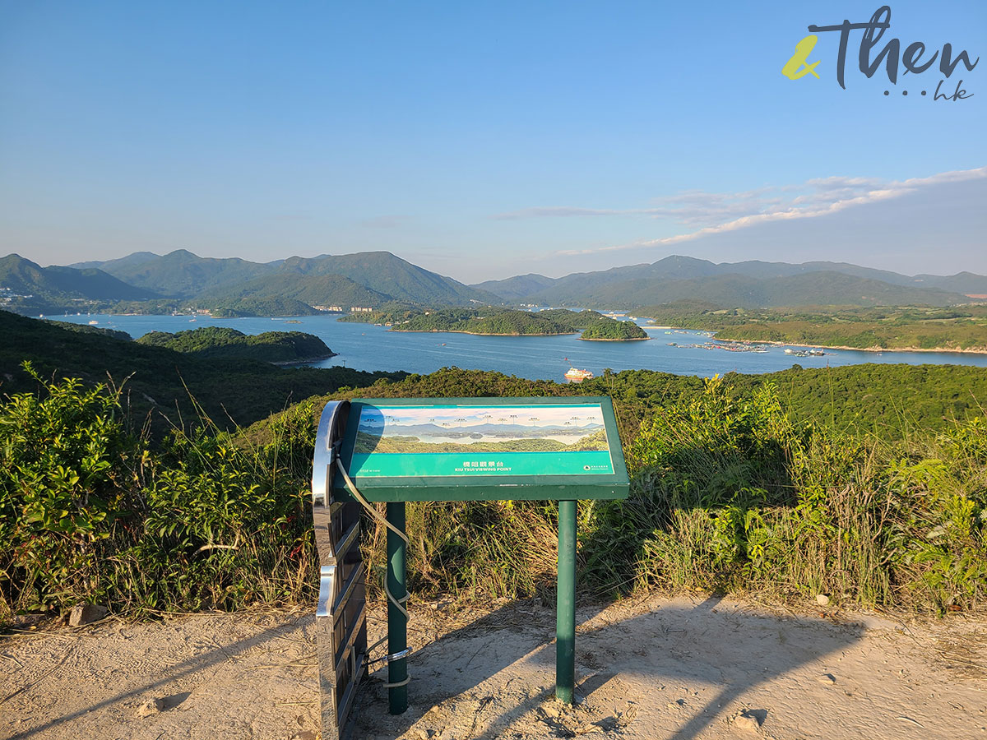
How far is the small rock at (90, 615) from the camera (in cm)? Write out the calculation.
Edge pixels: (68, 622), (107, 609)
True size ≈ 19.9 cm
Apparent size = √((107 − 68)² + (622 − 609)²) = 41 px
Focal length ≈ 570 px
Distance = focal length × true size / apparent size = 570 × 19.9 / 41 = 276.7 cm
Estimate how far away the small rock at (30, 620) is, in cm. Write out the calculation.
Edge pixels: (13, 622), (46, 619)
True size ≈ 15.3 cm
Apparent size = √((46 − 13)² + (622 − 619)²) = 33 px
Distance = focal length × true size / apparent size = 570 × 15.3 / 33 = 264.3 cm
